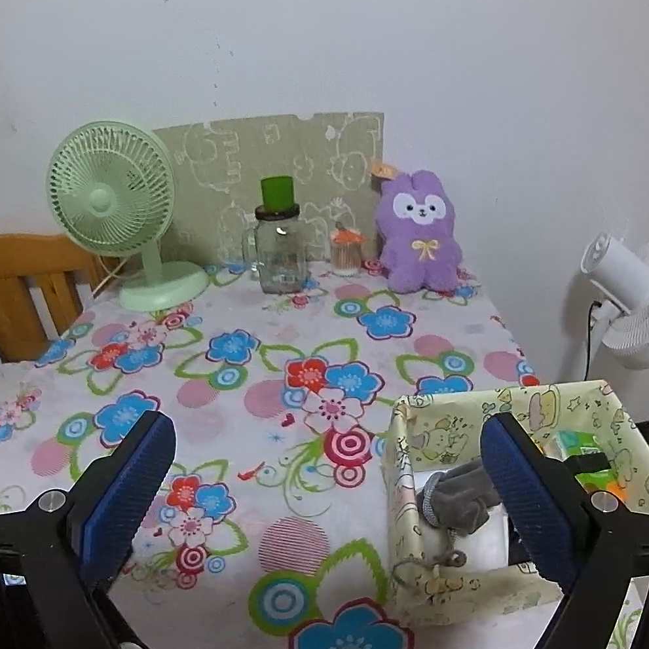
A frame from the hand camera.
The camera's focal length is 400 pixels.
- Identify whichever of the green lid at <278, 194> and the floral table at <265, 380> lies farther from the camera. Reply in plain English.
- The green lid sits farther back.
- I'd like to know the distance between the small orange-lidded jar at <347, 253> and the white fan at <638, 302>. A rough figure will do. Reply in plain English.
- About 58 cm, straight-line.
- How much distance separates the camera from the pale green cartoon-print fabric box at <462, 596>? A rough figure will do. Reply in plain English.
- Depth: 16 cm.
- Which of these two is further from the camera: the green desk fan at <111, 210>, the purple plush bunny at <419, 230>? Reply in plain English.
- The purple plush bunny is the farther one.
